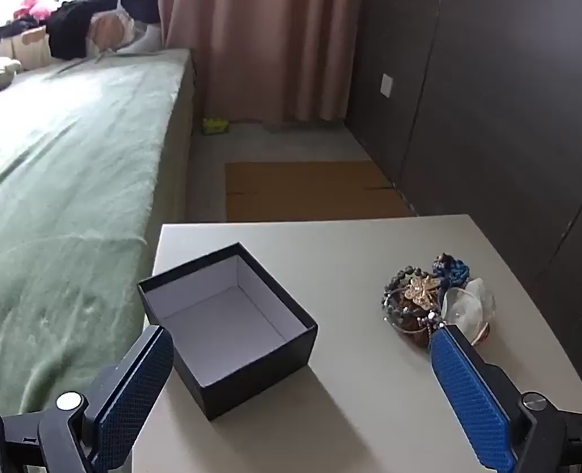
Is it more than 400 mm from the camera to the surface at [220, 425]?
Answer: No
Is it more than 600 mm from the camera to the surface at [418, 119]?
Answer: Yes
Is it more than 150 mm from the camera to the surface at [122, 372]?
Answer: No
Is it more than 1000 mm from the camera to the surface at [366, 7]?
Answer: Yes
Is it more than 200 mm from the camera to the surface at [436, 382]?
Answer: Yes
Is it more than 43 mm from the camera to the surface at [97, 418]?
Answer: Yes
How far off is the surface at [29, 79] from whoever took this picture? No need to be exact.
Answer: 1076 mm
